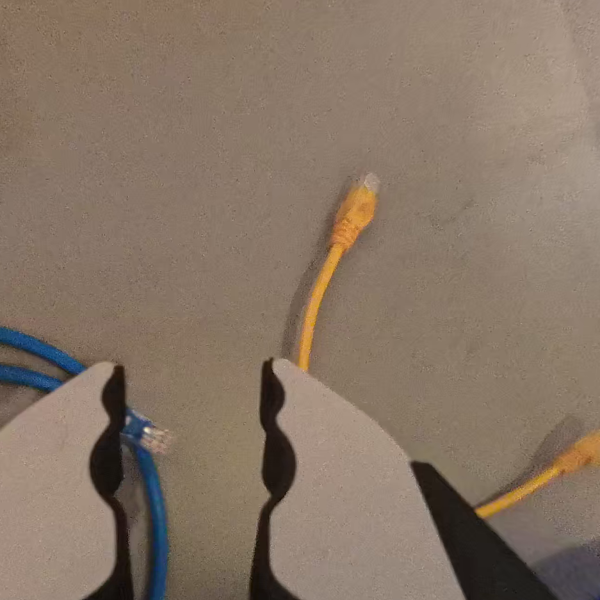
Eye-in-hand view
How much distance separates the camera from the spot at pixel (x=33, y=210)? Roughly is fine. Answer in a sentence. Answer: The estimated depth of the spot at pixel (x=33, y=210) from the camera is 21 centimetres.
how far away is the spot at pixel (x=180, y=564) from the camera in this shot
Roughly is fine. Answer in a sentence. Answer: The distance between the camera and the spot at pixel (x=180, y=564) comes out to 20 centimetres.
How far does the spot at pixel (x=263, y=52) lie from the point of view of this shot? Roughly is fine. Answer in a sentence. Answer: The spot at pixel (x=263, y=52) is at a depth of 27 centimetres.
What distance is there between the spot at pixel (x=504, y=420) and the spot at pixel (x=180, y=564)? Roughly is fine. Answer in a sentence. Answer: The distance separating the spot at pixel (x=504, y=420) and the spot at pixel (x=180, y=564) is roughly 18 centimetres.
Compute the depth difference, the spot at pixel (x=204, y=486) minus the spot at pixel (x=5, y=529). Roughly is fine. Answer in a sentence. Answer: The spot at pixel (x=204, y=486) is farther from the camera than the spot at pixel (x=5, y=529) by 14 centimetres.
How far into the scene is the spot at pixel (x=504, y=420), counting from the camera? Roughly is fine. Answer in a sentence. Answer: The image puts the spot at pixel (x=504, y=420) at a depth of 28 centimetres.
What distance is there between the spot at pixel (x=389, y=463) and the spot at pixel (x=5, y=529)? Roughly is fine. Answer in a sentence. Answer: The estimated distance from the spot at pixel (x=5, y=529) to the spot at pixel (x=389, y=463) is 7 centimetres.
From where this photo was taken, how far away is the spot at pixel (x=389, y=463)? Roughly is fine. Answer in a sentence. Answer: The z-distance from the camera to the spot at pixel (x=389, y=463) is 9 centimetres.
